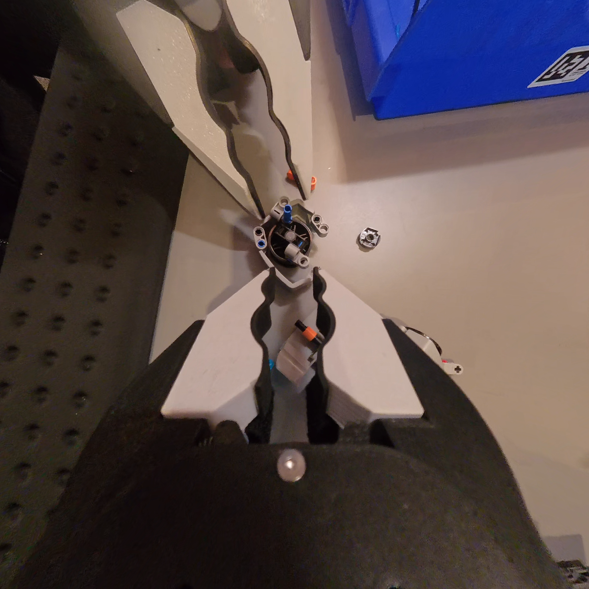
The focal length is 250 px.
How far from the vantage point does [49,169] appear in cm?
16.6

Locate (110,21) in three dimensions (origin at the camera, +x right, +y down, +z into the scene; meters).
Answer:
(-0.075, -0.112, 0.102)

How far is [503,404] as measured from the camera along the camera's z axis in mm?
181

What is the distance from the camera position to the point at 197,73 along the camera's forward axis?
11.3 cm

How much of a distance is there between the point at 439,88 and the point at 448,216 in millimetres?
89

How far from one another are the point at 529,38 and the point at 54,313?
33.4 cm

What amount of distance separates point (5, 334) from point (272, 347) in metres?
0.17

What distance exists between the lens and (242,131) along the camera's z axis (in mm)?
196

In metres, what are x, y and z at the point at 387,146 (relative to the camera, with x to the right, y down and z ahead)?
(0.076, -0.120, 0.200)

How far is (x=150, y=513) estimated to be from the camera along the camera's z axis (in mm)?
43

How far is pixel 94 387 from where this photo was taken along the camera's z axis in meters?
0.15

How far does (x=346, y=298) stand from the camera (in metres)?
0.10

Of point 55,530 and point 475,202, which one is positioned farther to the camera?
point 475,202

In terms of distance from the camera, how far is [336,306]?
0.331 feet

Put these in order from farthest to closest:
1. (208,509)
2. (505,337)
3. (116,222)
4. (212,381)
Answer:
(505,337) > (116,222) > (212,381) > (208,509)

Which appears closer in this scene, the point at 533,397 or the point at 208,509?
the point at 208,509

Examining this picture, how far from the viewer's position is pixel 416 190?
197 millimetres

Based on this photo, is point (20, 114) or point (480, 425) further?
point (20, 114)

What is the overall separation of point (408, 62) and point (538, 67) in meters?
0.10

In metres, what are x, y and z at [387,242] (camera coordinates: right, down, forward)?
(0.072, -0.040, 0.192)

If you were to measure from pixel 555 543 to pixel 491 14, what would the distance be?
330 mm

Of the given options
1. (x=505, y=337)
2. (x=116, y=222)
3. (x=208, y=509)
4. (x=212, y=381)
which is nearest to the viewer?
(x=208, y=509)

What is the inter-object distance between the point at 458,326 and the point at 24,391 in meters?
0.29
